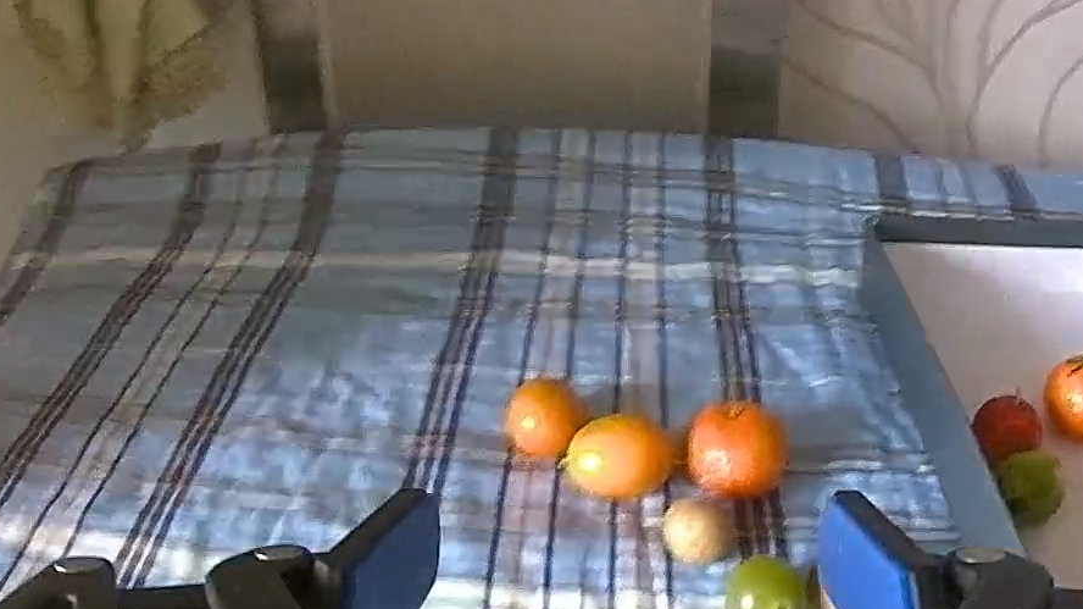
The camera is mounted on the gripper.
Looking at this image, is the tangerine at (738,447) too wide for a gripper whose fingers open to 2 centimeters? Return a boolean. true
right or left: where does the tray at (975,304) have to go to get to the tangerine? left
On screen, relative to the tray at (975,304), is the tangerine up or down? down
